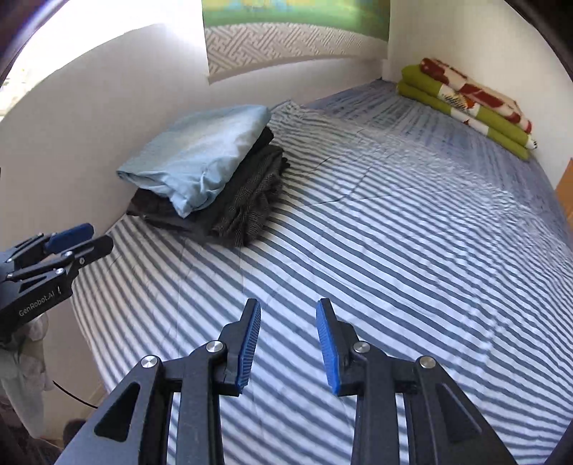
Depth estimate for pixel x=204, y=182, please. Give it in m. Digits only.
0.245
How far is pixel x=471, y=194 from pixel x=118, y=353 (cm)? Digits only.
74.2
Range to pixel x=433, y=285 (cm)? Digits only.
25.1
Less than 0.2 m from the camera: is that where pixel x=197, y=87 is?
no
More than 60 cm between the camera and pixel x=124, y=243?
no
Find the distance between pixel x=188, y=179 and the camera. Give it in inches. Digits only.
9.5
